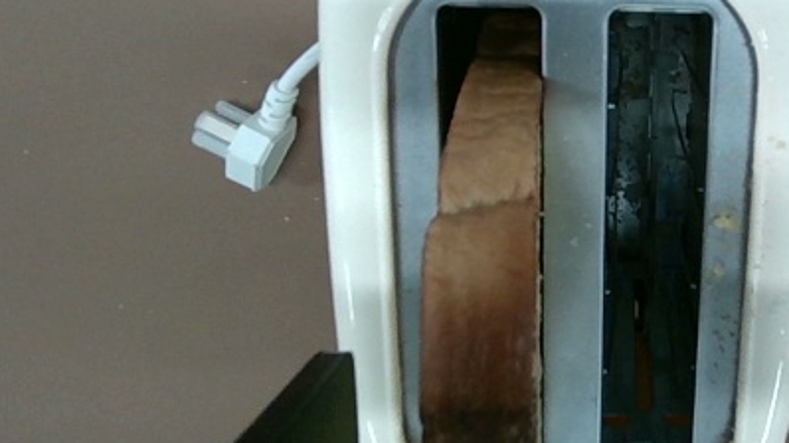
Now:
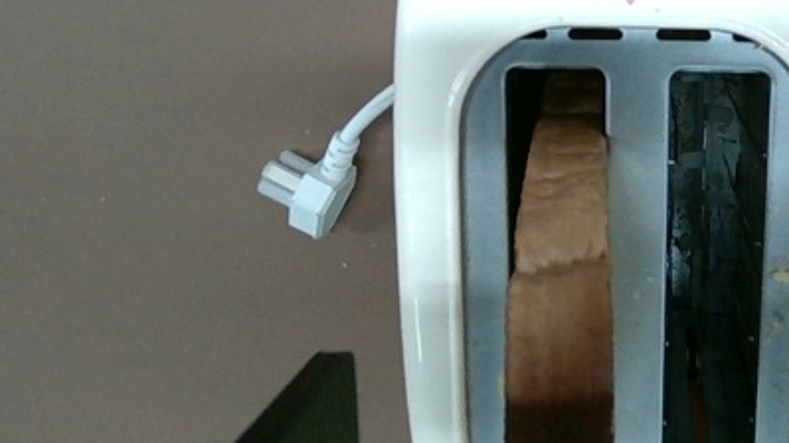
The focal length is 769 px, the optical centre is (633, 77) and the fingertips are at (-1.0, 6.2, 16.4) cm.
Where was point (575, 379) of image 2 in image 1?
[495, 322]
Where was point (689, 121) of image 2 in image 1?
[638, 71]
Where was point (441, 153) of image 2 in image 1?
[368, 94]
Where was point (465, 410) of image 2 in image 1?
[398, 361]
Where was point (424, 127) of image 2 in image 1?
[350, 67]
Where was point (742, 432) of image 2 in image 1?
[686, 380]
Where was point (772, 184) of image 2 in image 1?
[714, 128]
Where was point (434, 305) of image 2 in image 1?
[363, 252]
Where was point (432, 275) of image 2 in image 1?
[361, 222]
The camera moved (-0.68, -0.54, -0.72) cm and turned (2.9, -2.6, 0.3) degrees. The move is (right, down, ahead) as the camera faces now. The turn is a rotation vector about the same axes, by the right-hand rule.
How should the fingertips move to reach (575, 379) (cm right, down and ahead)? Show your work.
Match in image 1: (495, 322)
Lens distortion: small
Without the rotation = (495, 322) rotated by (-2.9, 2.6, -0.3) degrees = (530, 364)
Parallax in x = 530 - 575 = -45 px
Pixels from centre = 530 - 633 = -103 px
Depth = (focal length · move right - pixels from centre · move ahead) / parallax = (769 · (-0.68) - (-103) · (-0.72)) / (-45) = (-522.92 - 74.16) / (-45) = -597.08 / (-45) = 13.3 cm
Right of the camera = (x - centre x) · depth / focal length = (575 - 633) · 13.3 / 769 = -1.0 cm
Down from the camera = (y - centre y) · depth / focal length = (379 - 77) · 13.3 / 769 = 5.2 cm
From the fingertips = (right, down, depth) - fingertips = (-1.0, 5.2, 13.3) - (-1.0, 6.2, 16.4) = (0.0, -1.0, -3.1) cm
Between the fingers? maybe
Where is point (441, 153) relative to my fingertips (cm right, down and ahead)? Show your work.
Match in image 1: (368, 94)
Lens distortion: small
Without the rotation = (368, 94) rotated by (-2.9, 2.6, -0.3) degrees = (406, 134)
Parallax in x = 406 - 441 = -35 px
Pixels from centre = 406 - 633 = -227 px
Depth = (focal length · move right - pixels from centre · move ahead) / parallax = (769 · (-0.68) - (-227) · (-0.72)) / (-35) = (-522.92 - 163.44) / (-35) = -686.36 / (-35) = 19.6 cm
Right of the camera = (x - centre x) · depth / focal length = (441 - 633) · 19.6 / 769 = -4.9 cm
Down from the camera = (y - centre y) · depth / focal length = (153 - 77) · 19.6 / 769 = 1.9 cm
From the fingertips = (right, down, depth) - fingertips = (-4.9, 1.9, 19.6) - (-1.0, 6.2, 16.4) = (-3.9, -4.3, 3.2) cm
Between the fingers? no
